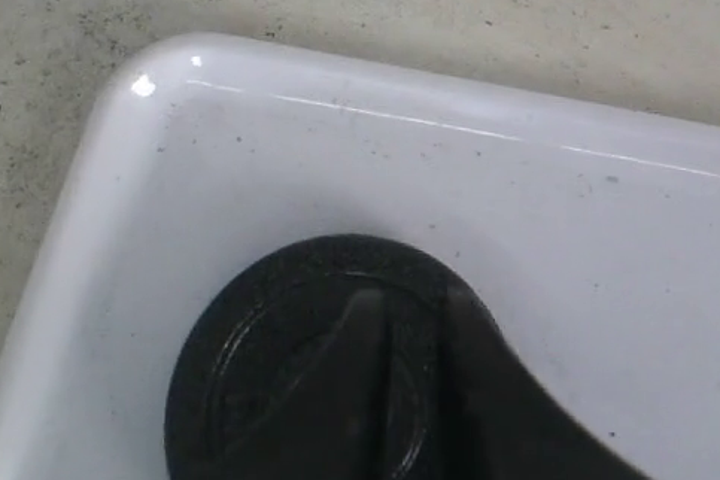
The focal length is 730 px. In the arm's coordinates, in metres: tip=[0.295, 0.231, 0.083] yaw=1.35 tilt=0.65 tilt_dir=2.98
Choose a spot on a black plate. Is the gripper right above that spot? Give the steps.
Black plate: at (252, 377)
Going straight down, the gripper lands at: (424, 349)
Error right in the picture ≈ -0.046 m
Error up in the picture ≈ -0.007 m
Picture right, in the arm's axes = (cos(yaw), sin(yaw)) = (cos(1.35), sin(1.35)) = (0.219, 0.976)
Picture up, in the arm's axes = (-sin(yaw), cos(yaw)) = (-0.976, 0.219)
Move = error right * picture right + error up * picture up = -0.046 * (0.219, 0.976) + (-0.007) * (-0.976, 0.219) = (-0.003, -0.046) m
New position = tip + move = (0.295, 0.231) + (-0.003, -0.046) = (0.292, 0.185) m
Distance to move = sqrt((-0.003)^2 + (-0.046)^2) = 0.046 m
Lined up (within 0.02 m)? 0.046 >= 0.02, so no
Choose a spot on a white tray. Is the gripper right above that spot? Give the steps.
White tray: at (647, 267)
Going straight down, the gripper lands at: (424, 349)
Error right in the picture ≈ 0.064 m
Error up in the picture ≈ 0.025 m
Picture right, in the arm's axes = (cos(yaw), sin(yaw)) = (cos(1.35), sin(1.35)) = (0.219, 0.976)
Picture up, in the arm's axes = (-sin(yaw), cos(yaw)) = (-0.976, 0.219)
Move = error right * picture right + error up * picture up = 0.064 * (0.219, 0.976) + 0.025 * (-0.976, 0.219) = (-0.010, 0.068) m
New position = tip + move = (0.295, 0.231) + (-0.010, 0.068) = (0.285, 0.299) m
Distance to move = sqrt((-0.010)^2 + 0.068^2) = 0.069 m
Lined up (within 0.02 m)? 0.069 >= 0.02, so no
